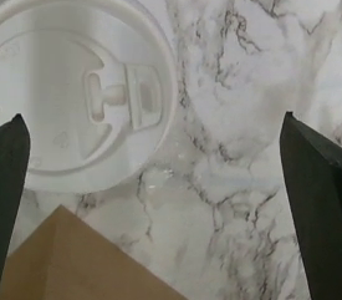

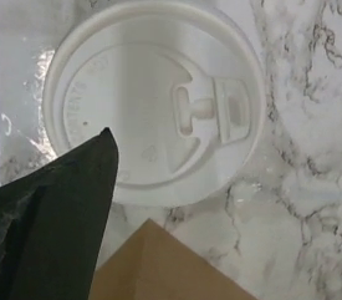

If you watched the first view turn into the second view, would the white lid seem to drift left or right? Right.
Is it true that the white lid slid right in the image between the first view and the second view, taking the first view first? Yes.
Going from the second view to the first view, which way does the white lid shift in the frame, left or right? Left.
